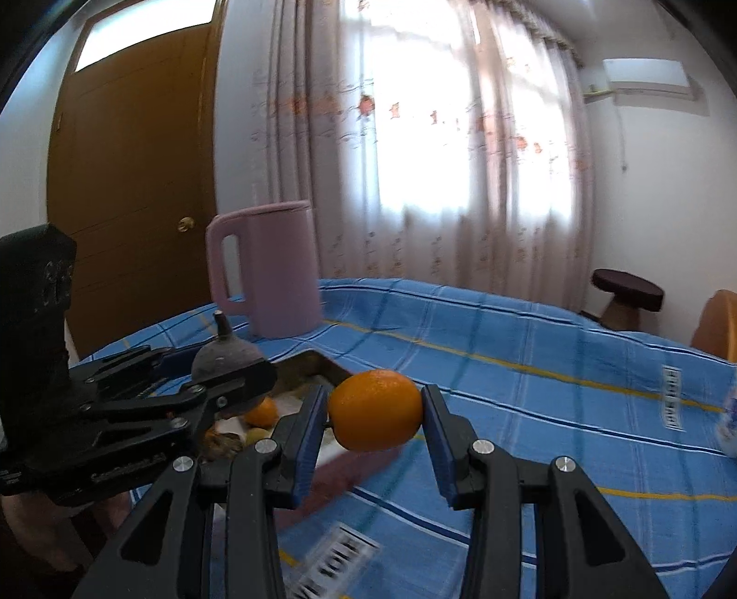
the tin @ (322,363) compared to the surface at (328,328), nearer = the tin @ (322,363)
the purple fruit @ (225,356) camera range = 13.9 cm
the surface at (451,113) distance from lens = 111.3 cm
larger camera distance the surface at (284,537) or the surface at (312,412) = the surface at (284,537)
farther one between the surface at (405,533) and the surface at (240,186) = the surface at (240,186)
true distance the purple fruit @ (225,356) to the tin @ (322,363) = 18.0 cm
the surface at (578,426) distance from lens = 21.3 cm
